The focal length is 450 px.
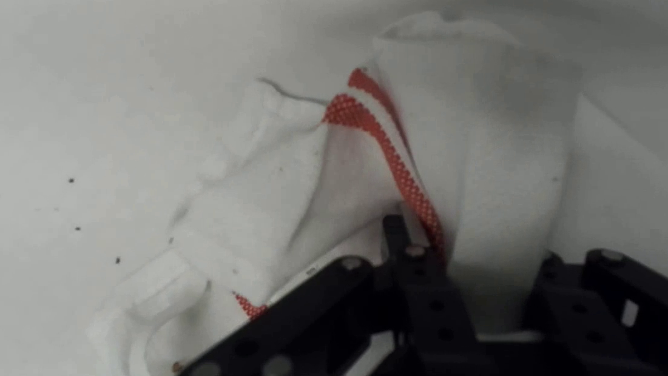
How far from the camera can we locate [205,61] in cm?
20.0

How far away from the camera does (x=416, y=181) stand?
0.147 meters

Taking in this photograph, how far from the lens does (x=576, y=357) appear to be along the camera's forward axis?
80 millimetres

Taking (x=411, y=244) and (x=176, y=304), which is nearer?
(x=411, y=244)

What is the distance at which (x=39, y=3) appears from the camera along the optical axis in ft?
0.675

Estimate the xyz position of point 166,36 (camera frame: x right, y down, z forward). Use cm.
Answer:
(-7.5, -6.8, 20.1)

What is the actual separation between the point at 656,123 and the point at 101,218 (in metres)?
0.246

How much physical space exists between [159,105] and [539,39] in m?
0.169

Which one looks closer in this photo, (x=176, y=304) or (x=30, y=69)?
(x=176, y=304)

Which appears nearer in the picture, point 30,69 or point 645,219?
point 645,219

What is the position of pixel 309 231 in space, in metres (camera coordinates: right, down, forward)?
(-0.009, 0.015, 0.159)

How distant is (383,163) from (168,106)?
4.12 inches

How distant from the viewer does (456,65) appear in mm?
137

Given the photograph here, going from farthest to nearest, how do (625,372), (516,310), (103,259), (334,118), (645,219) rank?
1. (103,259)
2. (645,219)
3. (334,118)
4. (516,310)
5. (625,372)

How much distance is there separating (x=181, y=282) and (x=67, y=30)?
0.412 ft

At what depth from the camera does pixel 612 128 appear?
18.3 centimetres

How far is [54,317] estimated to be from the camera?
209 mm

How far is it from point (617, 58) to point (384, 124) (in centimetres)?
11.2

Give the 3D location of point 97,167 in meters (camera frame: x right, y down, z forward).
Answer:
(-0.107, -0.009, 0.205)

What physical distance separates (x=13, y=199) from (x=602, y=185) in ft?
0.854

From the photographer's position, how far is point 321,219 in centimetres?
16.0

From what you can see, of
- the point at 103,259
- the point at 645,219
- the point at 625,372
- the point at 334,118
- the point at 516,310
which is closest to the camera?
the point at 625,372

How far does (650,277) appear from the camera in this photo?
11.2cm
